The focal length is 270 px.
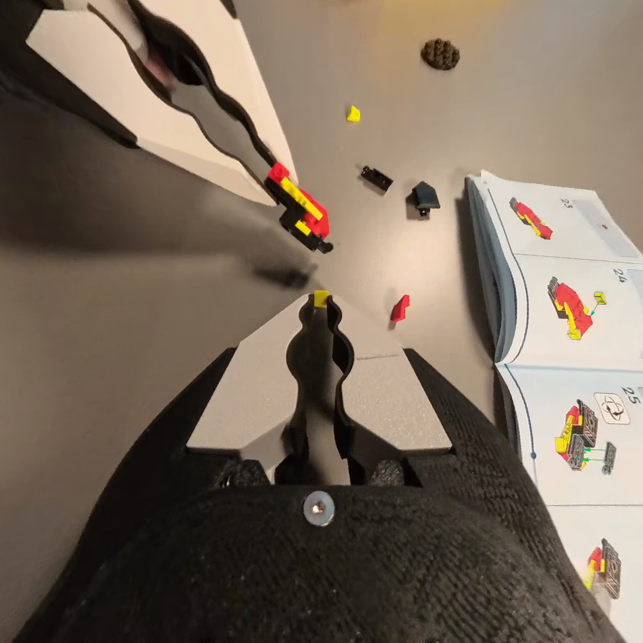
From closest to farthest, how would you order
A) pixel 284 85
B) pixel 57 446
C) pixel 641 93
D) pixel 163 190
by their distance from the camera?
pixel 57 446 < pixel 163 190 < pixel 284 85 < pixel 641 93

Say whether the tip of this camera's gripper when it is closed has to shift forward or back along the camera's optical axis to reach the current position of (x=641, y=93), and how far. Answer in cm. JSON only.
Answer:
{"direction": "forward", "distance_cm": 9.2}

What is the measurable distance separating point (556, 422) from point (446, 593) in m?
0.14

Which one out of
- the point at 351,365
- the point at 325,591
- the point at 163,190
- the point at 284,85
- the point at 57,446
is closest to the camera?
the point at 325,591

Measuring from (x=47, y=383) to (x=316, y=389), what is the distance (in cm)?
13.0

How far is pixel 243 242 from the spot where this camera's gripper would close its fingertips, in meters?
0.06

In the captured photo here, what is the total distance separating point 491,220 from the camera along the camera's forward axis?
0.531 feet

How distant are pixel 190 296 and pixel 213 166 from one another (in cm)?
6.7

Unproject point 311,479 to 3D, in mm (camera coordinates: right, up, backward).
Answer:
(-5, -76, -130)

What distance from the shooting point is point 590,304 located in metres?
0.15

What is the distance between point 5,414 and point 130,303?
7.1cm

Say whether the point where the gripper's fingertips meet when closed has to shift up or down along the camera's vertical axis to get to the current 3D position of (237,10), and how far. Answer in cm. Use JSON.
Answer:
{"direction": "up", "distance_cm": 24.1}

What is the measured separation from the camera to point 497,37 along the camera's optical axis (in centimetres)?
24.8

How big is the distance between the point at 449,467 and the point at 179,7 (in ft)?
0.58

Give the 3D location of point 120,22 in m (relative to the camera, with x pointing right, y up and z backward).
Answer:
(-0.088, 0.131, -0.118)

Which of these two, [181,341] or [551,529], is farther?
[181,341]

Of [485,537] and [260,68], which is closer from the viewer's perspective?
[485,537]

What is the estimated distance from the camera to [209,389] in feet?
0.26

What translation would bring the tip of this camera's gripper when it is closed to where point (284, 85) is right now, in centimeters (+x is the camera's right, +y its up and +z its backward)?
(-2.7, 16.3, -4.9)

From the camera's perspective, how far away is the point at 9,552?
4.34 inches

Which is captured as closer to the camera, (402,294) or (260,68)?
(402,294)

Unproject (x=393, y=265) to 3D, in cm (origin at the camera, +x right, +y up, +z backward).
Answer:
(4.5, 3.5, -16.8)

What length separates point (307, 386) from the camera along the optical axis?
142mm

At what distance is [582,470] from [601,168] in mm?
228

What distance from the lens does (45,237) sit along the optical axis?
5.90 inches

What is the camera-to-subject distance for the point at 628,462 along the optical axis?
14.0 cm

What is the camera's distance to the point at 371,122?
0.20 metres
